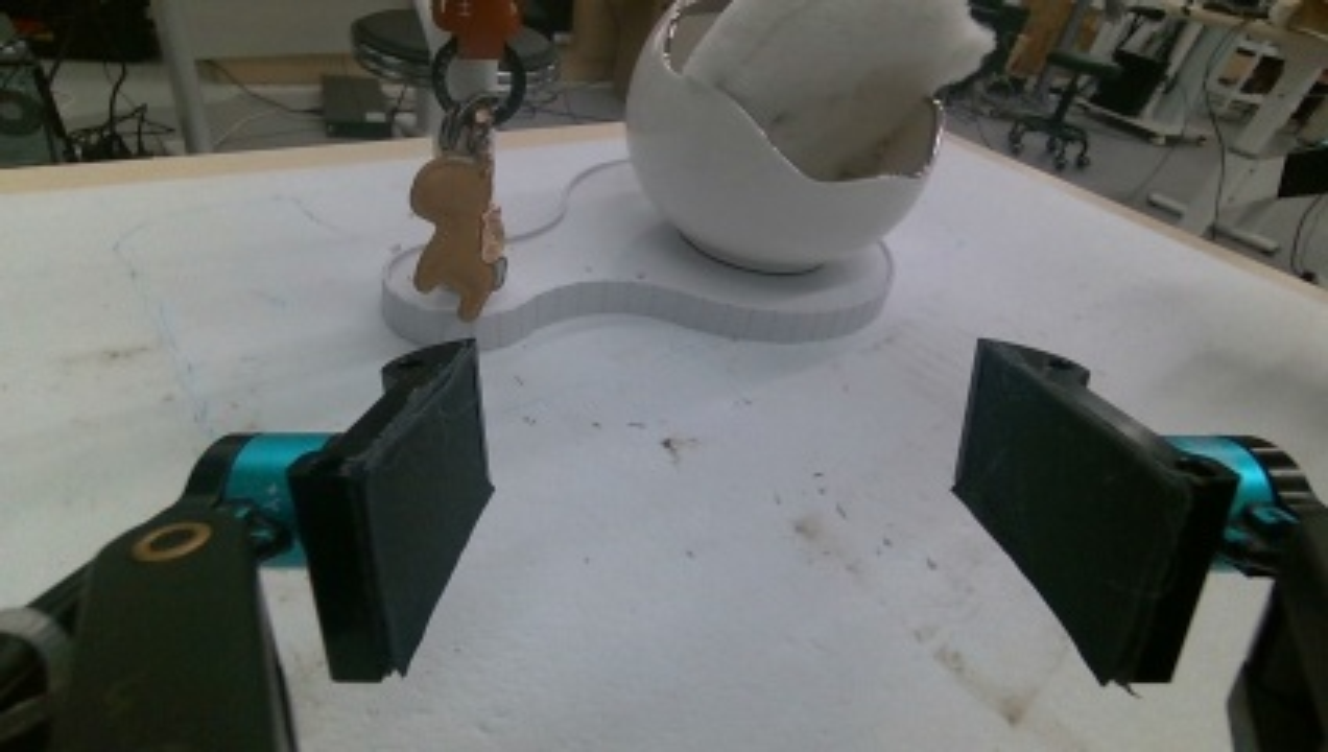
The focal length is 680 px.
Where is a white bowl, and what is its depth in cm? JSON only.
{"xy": [772, 220], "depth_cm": 26.6}
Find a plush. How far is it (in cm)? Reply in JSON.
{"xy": [828, 67], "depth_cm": 25.9}
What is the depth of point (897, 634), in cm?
18.4
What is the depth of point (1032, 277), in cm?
40.0
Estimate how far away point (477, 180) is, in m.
0.214
